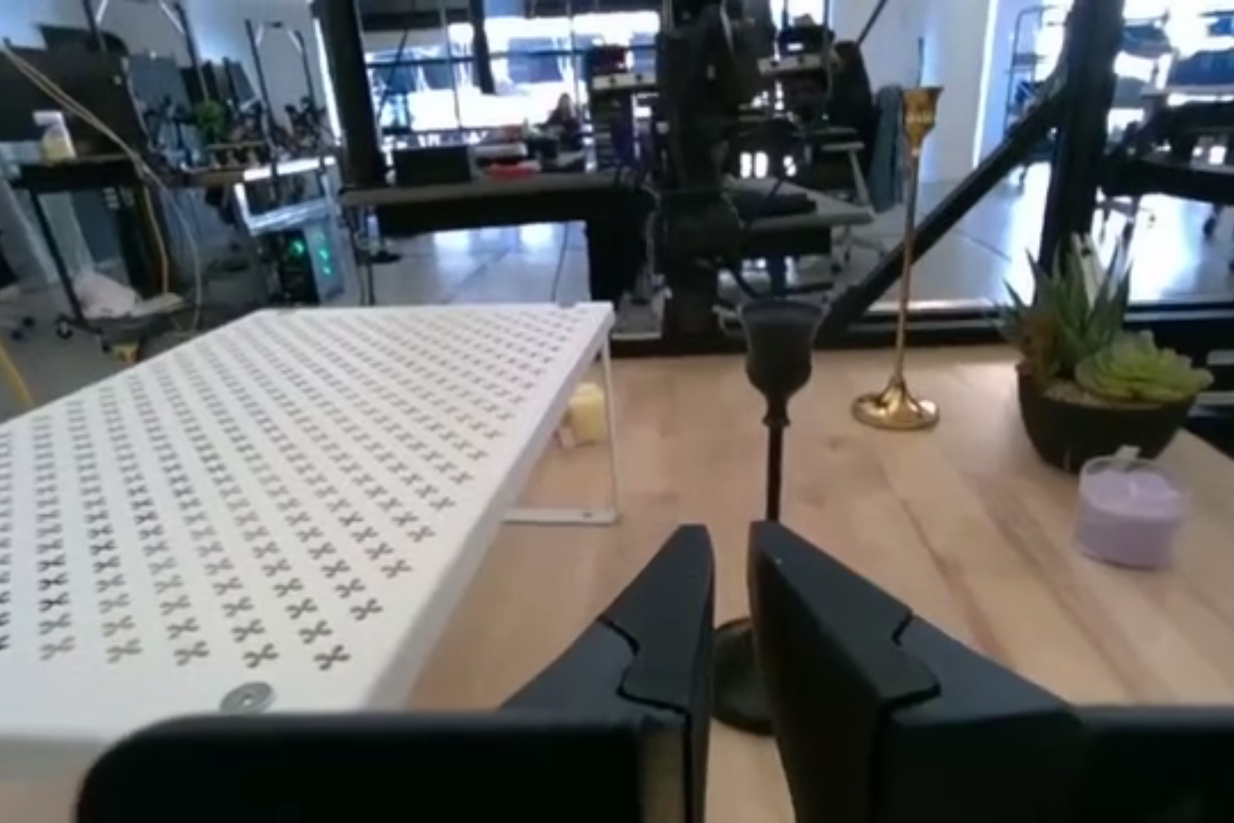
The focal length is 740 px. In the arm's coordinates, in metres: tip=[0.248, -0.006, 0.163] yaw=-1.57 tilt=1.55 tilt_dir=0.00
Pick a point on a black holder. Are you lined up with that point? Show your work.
Black holder: at (780, 321)
Going straight down, the gripper lands at: (724, 767)
Gap right in the image ≈ 0.033 m
Gap up in the image ≈ 0.158 m
Image right, in the arm's axes = (cos(yaw), sin(yaw)) = (cos(-1.57), sin(-1.57)) = (0.001, -1.000)
Image up, in the arm's axes = (-sin(yaw), cos(yaw)) = (1.000, 0.001)
Move = gap right · image right + gap up · image up = 0.033 · (0.001, -1.000) + 0.158 · (1.000, 0.001) = (0.158, -0.033) m
Target = tip + move = (0.248, -0.006) + (0.158, -0.033) = (0.406, -0.039) m
Distance to move = √(0.158² + (-0.033)²) = 0.161 m
Lined up (within 0.02 m)? 0.161 ≥ 0.02, so no
